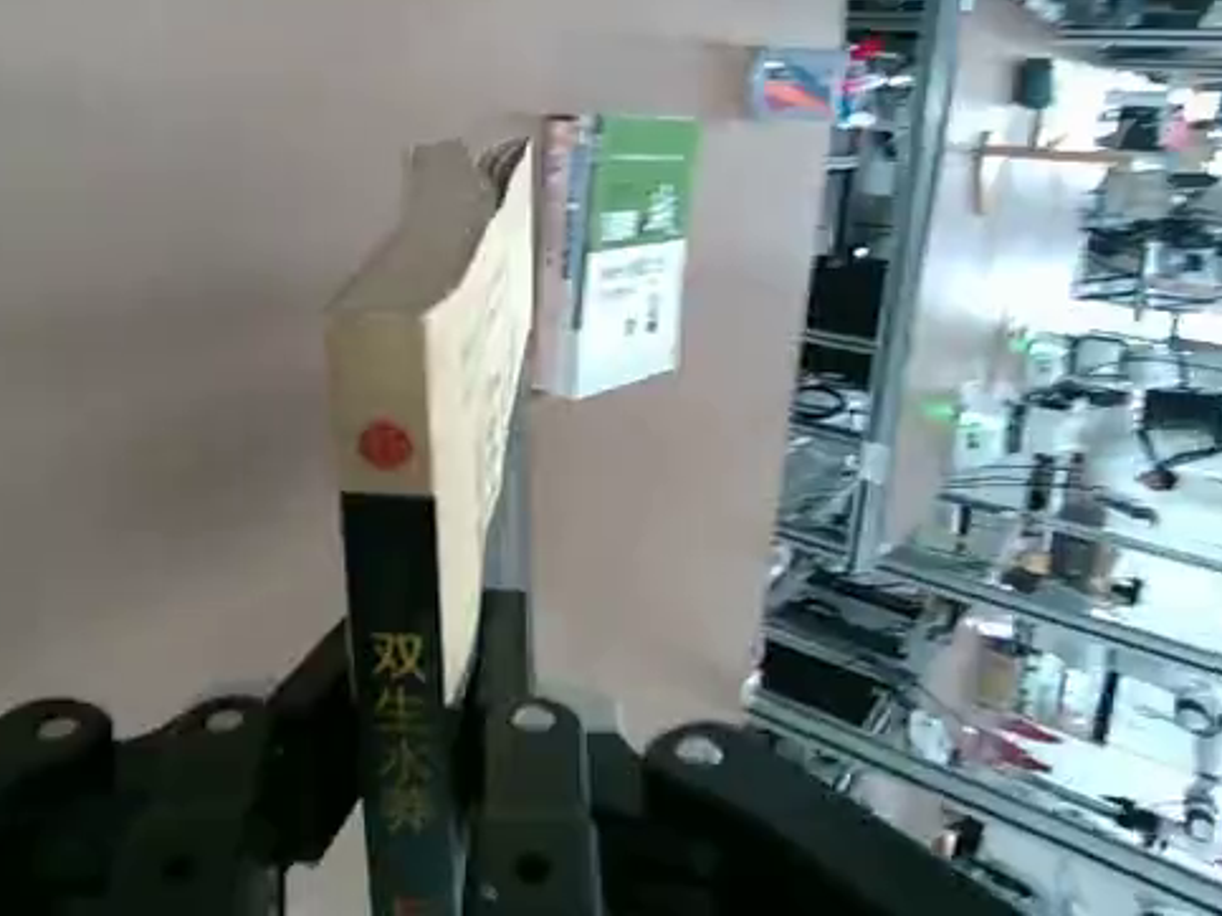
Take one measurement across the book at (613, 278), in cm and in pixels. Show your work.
True span ≈ 23.8 cm
Opposite edges: (608, 390), (622, 117)
Span in pixels = √((622 − 608)² + (390 − 117)²) = 273 px
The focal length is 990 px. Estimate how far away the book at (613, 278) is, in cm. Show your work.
Depth = focal length × true span ÷ span in pixels = 990 × 23.8 ÷ 273 = 86.3 cm
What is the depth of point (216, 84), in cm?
53.6
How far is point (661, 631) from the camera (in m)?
1.179
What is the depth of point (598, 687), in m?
1.063
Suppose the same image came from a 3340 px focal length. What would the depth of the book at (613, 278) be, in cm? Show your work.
Depth = focal length × true span ÷ span in pixels = 3340 × 23.8 ÷ 273 = 291.2 cm
